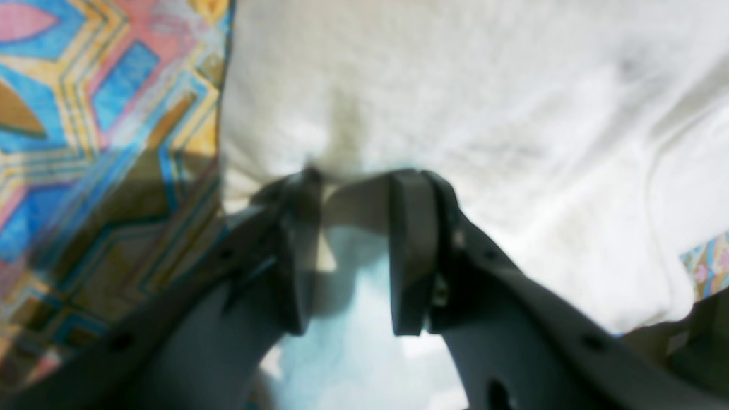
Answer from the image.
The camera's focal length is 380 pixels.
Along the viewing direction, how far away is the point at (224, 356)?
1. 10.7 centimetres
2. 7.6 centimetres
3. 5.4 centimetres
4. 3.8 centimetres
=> 2
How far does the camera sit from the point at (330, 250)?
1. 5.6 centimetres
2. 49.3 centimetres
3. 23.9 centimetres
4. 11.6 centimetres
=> 4
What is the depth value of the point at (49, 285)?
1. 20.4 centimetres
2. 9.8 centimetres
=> 2
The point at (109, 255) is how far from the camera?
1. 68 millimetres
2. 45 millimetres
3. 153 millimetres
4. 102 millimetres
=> 4
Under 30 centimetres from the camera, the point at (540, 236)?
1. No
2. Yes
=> 2
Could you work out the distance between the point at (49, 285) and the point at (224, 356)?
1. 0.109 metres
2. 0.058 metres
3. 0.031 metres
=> 2
